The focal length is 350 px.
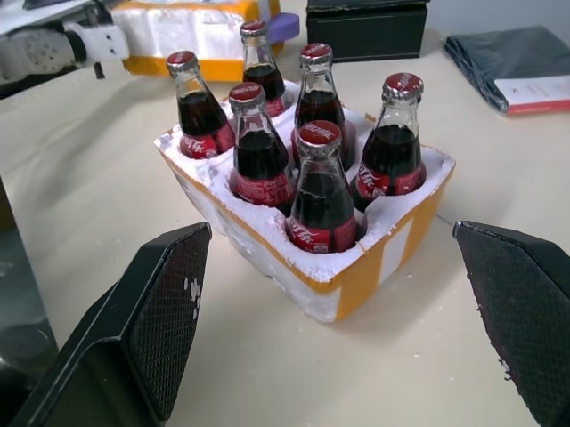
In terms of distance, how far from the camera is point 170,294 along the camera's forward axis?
7.0 cm

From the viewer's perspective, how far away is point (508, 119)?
486 mm

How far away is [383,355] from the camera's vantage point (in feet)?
0.981

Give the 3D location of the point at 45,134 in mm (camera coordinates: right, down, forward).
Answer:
(-395, -130, 583)

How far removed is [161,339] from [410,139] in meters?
0.246

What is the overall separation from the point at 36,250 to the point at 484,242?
48.5cm

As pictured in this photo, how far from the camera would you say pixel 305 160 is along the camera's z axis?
0.736ft

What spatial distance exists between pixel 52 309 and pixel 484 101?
623 mm

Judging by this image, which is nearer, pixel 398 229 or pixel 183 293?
pixel 183 293

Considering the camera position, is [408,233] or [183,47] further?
[183,47]

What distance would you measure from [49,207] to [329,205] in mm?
413

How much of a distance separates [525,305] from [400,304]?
0.269 metres

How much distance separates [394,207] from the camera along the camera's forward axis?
27.7 cm

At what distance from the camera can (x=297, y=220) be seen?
0.257m

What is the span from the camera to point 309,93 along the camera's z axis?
30.9 centimetres

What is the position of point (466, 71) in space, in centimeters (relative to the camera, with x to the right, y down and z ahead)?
(29.3, -22.5, 55.7)

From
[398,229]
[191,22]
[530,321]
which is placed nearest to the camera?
[530,321]

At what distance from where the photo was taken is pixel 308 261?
25.4cm

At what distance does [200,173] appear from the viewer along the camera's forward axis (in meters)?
0.328

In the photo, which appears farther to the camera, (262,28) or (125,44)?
(125,44)

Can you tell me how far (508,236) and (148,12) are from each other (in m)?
0.585

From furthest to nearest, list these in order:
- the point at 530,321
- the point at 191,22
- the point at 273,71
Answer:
the point at 191,22 → the point at 273,71 → the point at 530,321

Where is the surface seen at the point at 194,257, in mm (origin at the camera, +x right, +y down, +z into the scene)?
(-21, 11, 86)
